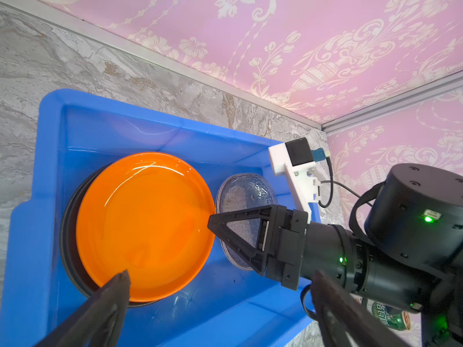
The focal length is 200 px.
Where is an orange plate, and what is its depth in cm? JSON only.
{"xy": [148, 206], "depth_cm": 22.8}
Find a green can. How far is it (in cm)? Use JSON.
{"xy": [395, 318], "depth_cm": 46.1}
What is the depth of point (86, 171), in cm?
21.8
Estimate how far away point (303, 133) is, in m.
0.588
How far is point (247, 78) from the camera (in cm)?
43.1
